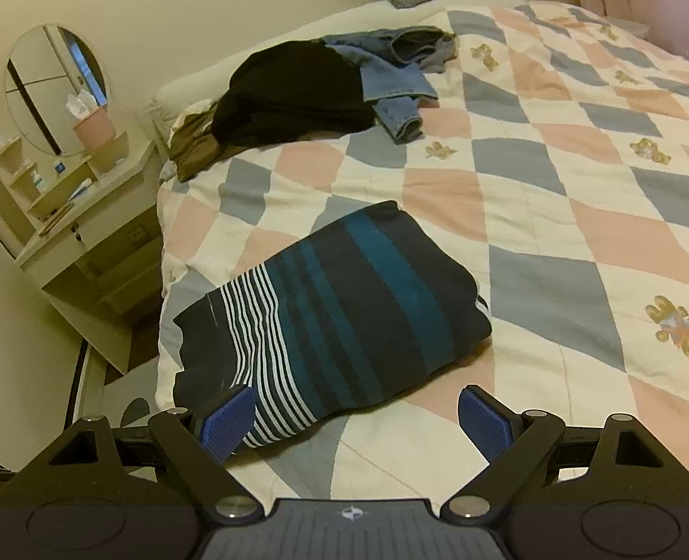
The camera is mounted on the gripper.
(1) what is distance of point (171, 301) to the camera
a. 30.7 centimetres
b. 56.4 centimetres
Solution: b
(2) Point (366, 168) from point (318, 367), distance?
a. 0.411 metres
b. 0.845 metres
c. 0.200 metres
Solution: a
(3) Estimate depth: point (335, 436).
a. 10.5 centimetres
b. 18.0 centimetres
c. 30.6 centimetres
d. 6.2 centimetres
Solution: c
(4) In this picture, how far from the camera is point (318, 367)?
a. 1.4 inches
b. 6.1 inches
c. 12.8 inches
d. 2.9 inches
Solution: c
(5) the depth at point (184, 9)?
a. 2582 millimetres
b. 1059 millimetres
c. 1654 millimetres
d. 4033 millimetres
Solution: b
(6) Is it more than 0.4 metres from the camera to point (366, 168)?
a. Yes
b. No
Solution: a
